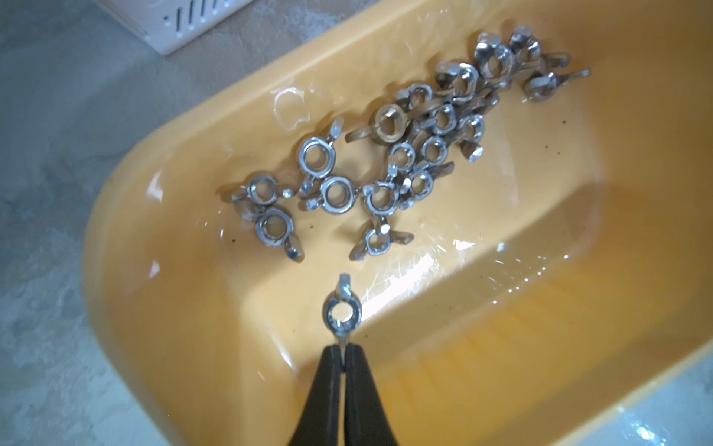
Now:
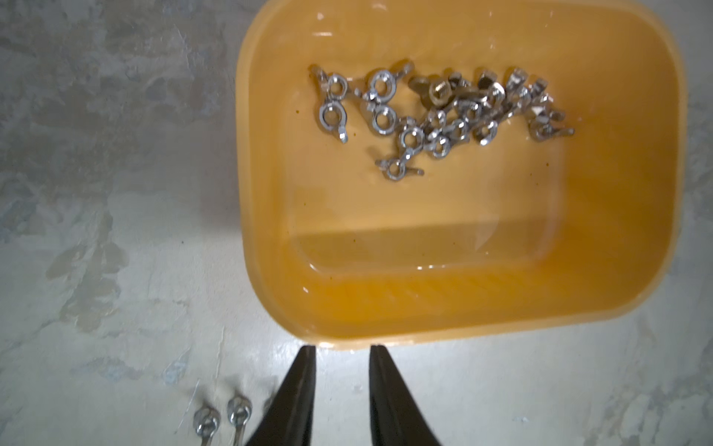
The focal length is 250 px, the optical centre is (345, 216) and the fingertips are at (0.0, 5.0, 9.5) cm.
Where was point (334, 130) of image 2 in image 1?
[284, 243]
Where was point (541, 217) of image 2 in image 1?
[577, 189]
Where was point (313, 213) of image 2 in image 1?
[307, 335]
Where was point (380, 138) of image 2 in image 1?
[344, 214]
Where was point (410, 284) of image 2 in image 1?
[450, 354]
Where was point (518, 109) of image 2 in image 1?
[503, 87]
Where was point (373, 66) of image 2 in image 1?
[294, 140]
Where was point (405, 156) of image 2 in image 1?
[382, 220]
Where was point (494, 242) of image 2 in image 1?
[530, 249]
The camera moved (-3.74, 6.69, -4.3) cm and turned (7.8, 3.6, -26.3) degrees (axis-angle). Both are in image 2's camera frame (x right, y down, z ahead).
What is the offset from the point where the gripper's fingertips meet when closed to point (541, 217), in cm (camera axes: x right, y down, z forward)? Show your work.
Same point in image 1: (577, 189)
Lens distortion: small
Without the rotation = (577, 189) rotated by (-7.8, -3.6, 26.3) degrees = (535, 321)
Shift in y = 321 - 217 = 104 px
Pixels from centre = 321 - 216 = 105 px
Depth = (focal length * move down - pixels from centre * move ahead) / shift = (250 * 6.69 - 105 * (-4.3)) / 104 = (1672.5 - (-451.5)) / 104 = 2124 / 104 = 20.4 cm
Right of the camera = (x - centre x) * depth / focal length = (541 - 345) * 20.4 / 250 = 16.0 cm
Down from the camera = (y - centre y) * depth / focal length = (217 - 216) * 20.4 / 250 = 0.1 cm
From the fingertips = (right, down, depth) - fingertips = (16.0, 0.1, 20.4) - (0.0, 5.0, 9.5) = (16.0, -4.9, 10.9) cm
Between the fingers? no
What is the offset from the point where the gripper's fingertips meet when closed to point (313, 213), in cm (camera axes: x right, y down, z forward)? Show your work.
Same point in image 1: (307, 335)
Lens distortion: small
Without the rotation = (307, 335) rotated by (-7.8, -3.6, 26.3) degrees = (226, 345)
Shift in y = 345 - 213 = 132 px
Pixels from centre = 345 - 216 = 129 px
Depth = (focal length * move down - pixels from centre * move ahead) / shift = (250 * 6.69 - 129 * (-4.3)) / 132 = (1672.5 - (-554.7)) / 132 = 2227.2 / 132 = 16.9 cm
Right of the camera = (x - centre x) * depth / focal length = (313 - 345) * 16.9 / 250 = -2.2 cm
Down from the camera = (y - centre y) * depth / focal length = (213 - 216) * 16.9 / 250 = -0.2 cm
From the fingertips = (right, down, depth) - fingertips = (-2.2, -0.2, 16.9) - (0.0, 5.0, 9.5) = (-2.2, -5.2, 7.4) cm
Between the fingers? no
